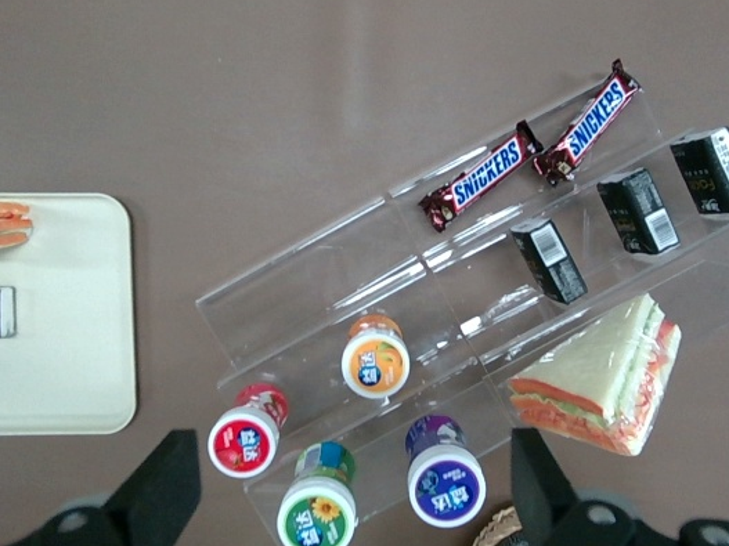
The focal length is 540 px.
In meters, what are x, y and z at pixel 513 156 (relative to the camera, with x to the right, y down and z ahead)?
(0.153, -0.119, 0.533)

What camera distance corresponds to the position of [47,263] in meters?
0.601

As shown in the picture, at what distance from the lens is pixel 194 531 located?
63.2cm

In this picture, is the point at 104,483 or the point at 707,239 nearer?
the point at 707,239

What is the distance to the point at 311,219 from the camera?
0.589m

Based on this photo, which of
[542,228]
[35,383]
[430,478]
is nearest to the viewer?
[430,478]

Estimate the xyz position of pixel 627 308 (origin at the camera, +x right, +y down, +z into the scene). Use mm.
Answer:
(220, 30, 434)

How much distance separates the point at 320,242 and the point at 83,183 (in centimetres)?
26.6

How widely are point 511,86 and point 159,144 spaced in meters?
0.388

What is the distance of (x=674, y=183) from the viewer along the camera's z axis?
540mm

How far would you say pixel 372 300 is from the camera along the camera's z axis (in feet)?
1.948

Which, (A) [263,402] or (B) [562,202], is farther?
(B) [562,202]

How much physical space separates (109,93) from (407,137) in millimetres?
325

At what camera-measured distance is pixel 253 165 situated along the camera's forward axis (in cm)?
58.4

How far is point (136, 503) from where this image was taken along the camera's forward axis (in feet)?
0.362

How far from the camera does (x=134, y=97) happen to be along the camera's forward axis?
58.0 centimetres

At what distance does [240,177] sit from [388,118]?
0.571 ft
